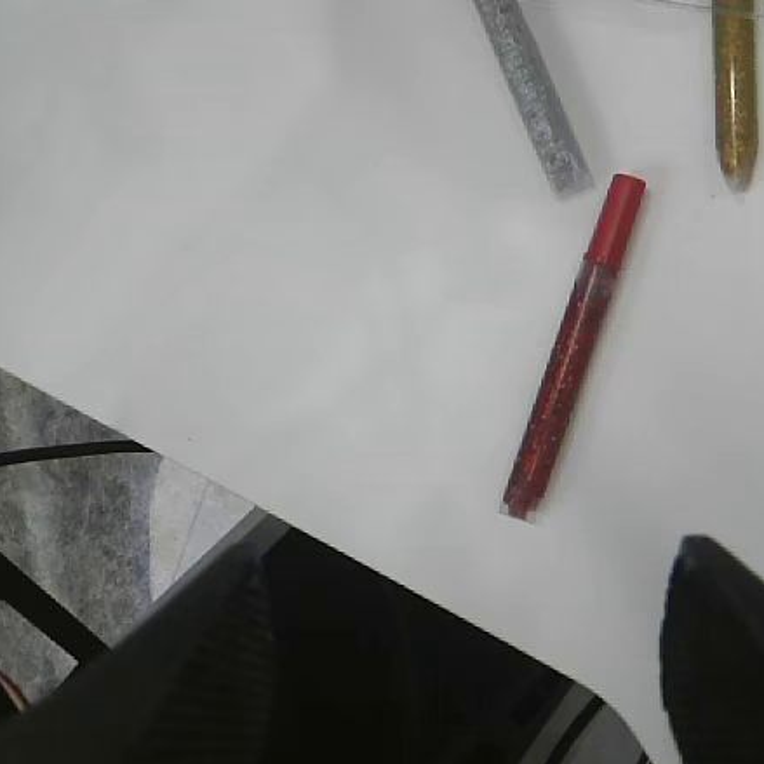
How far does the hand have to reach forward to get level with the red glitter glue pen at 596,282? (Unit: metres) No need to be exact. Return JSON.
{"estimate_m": 0.19}
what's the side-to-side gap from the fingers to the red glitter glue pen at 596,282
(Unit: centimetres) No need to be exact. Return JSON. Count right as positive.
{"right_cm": 5}
